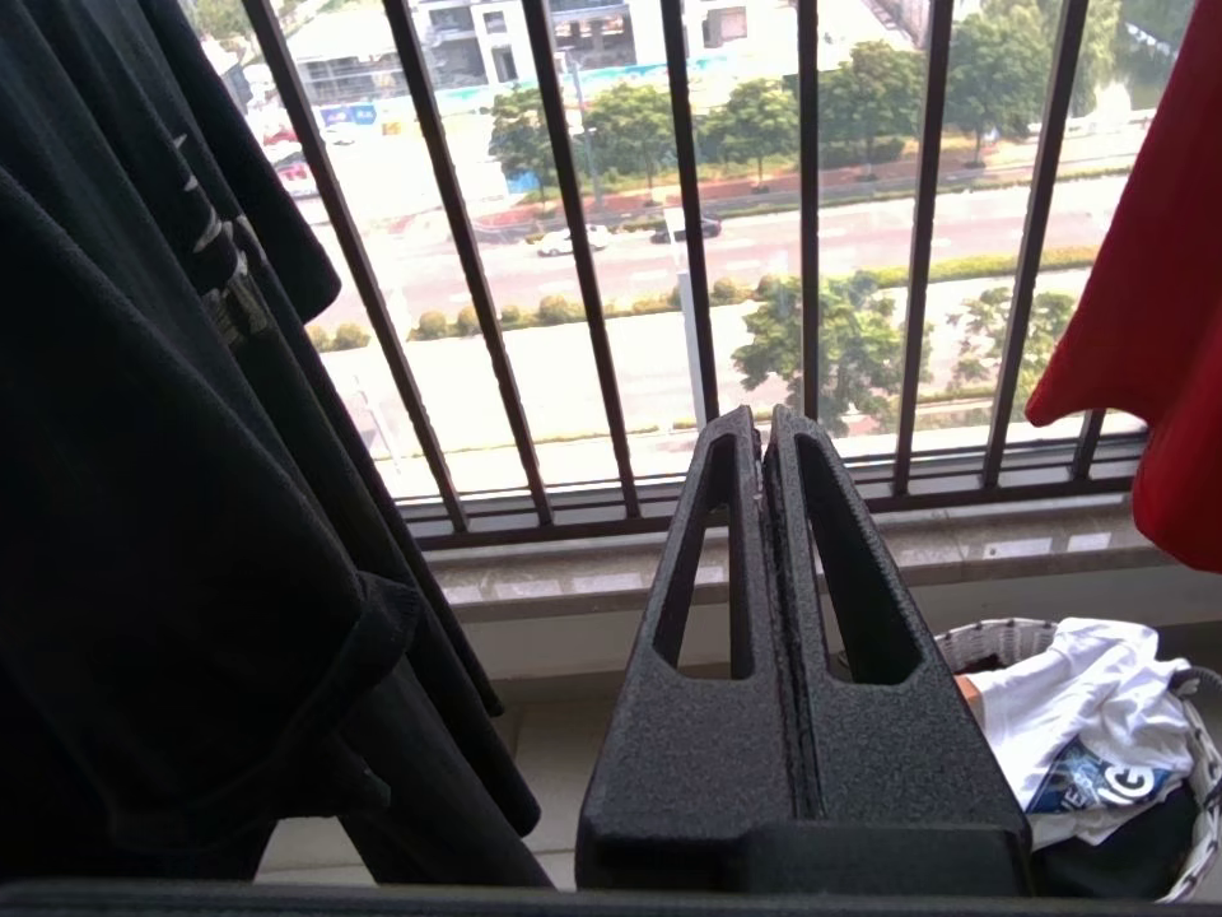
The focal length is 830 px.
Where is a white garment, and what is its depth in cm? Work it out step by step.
Pixel: (1085, 724)
Edges: (1056, 630), (1135, 814)
Span in pixels = sqrt((1135 - 1056)**2 + (814 - 630)**2) = 200 px
Actual span ~ 21.1 cm
Distance from the camera = focal length * actual span / span in pixels = 830 * 21.1 / 200 = 87.6 cm
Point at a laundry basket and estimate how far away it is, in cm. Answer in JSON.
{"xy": [1011, 638], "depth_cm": 102.1}
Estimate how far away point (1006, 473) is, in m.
1.199
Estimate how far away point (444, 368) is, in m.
1.120
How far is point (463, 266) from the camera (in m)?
1.009
